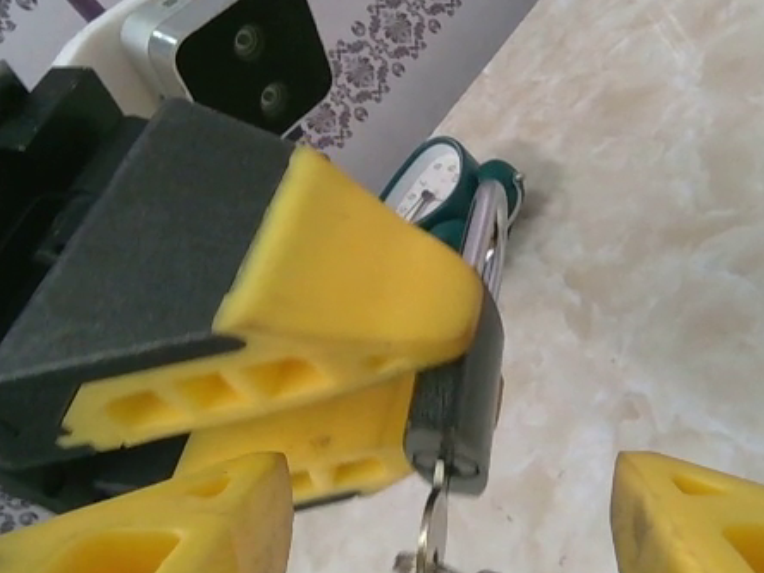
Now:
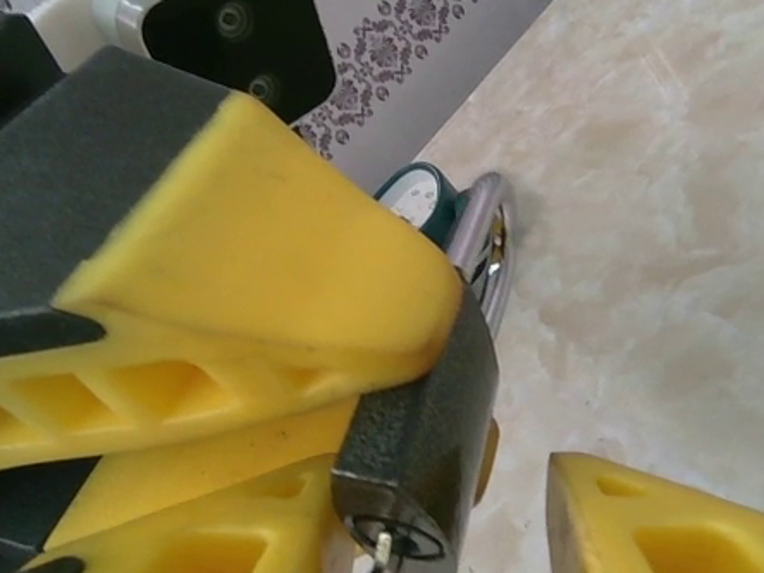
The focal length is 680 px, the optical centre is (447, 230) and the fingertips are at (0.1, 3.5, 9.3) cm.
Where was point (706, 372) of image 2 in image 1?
[725, 327]
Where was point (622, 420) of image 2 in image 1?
[646, 375]
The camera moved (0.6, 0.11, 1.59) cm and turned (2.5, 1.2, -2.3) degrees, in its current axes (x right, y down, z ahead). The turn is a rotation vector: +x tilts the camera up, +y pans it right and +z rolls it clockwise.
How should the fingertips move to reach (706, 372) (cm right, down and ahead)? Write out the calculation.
Same point in image 1: (725, 327)
Lens distortion: small
Corrected for the turn = (725, 327) rotated by (-2.5, -1.2, 2.3) degrees = (706, 367)
Parallax in y = 367 - 372 = -5 px, too small to triangulate
Depth by eye ~ 27.2 cm
Right of the camera = (x - centre x) * depth / focal length = (706 - 447) * 27.2 / 680 = 10.4 cm
Down from the camera = (y - centre y) * depth / focal length = (372 - 230) * 27.2 / 680 = 5.7 cm
Offset = (right, down, depth) - fingertips = (10.4, 5.7, 27.2) - (0.1, 3.5, 9.3) = (10.3, 2.2, 17.9) cm
Would the fingertips close on that exact spot? no
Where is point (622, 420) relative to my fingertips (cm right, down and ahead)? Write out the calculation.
Same point in image 1: (646, 375)
Lens distortion: small
Corrected for the turn = (646, 375) rotated by (-2.5, -1.2, 2.3) degrees = (626, 413)
Parallax in y = 413 - 420 = -7 px, too small to triangulate
Depth by eye ~ 28.3 cm
Right of the camera = (x - centre x) * depth / focal length = (622 - 447) * 28.3 / 680 = 7.3 cm
Down from the camera = (y - centre y) * depth / focal length = (420 - 230) * 28.3 / 680 = 7.9 cm
Offset = (right, down, depth) - fingertips = (7.3, 7.9, 28.3) - (0.1, 3.5, 9.3) = (7.2, 4.4, 19.0) cm
Would the fingertips close on that exact spot? no
